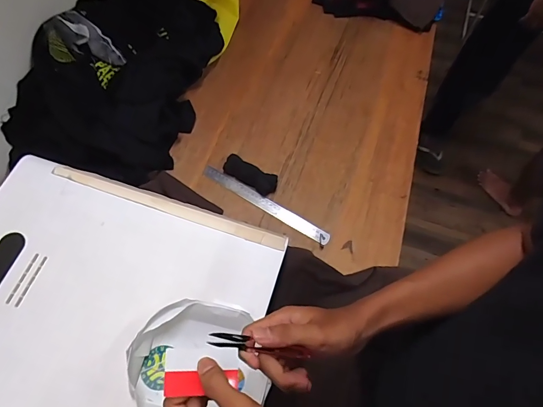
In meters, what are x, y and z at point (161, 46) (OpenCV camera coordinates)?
(-0.275, -0.390, 0.906)

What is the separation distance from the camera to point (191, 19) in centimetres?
98.7

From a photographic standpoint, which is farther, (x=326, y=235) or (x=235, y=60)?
(x=235, y=60)

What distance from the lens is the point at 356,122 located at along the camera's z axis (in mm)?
952

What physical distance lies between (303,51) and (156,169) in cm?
58.7

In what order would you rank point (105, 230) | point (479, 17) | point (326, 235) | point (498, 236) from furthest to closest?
point (479, 17) > point (326, 235) > point (105, 230) > point (498, 236)

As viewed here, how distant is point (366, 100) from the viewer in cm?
98.6

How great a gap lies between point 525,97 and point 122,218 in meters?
2.112

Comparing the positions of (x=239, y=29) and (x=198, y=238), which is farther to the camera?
(x=239, y=29)

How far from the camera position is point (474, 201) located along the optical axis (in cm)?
177.8

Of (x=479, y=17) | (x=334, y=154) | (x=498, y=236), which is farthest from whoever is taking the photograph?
(x=479, y=17)

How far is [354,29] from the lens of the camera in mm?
1117

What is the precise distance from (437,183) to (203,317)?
157.3 cm

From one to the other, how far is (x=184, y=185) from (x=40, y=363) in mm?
437

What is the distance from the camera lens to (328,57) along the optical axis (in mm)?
1107

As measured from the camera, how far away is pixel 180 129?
0.906 meters

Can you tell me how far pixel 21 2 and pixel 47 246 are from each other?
0.590m

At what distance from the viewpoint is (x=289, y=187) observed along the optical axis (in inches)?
33.44

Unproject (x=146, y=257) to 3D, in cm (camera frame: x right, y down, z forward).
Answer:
(-20.3, 8.7, 59.2)

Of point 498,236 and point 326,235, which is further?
point 326,235

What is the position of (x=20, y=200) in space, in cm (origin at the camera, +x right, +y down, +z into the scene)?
(-43.0, -0.6, 62.0)

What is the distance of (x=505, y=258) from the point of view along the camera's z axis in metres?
0.419

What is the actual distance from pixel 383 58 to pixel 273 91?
13.70 inches
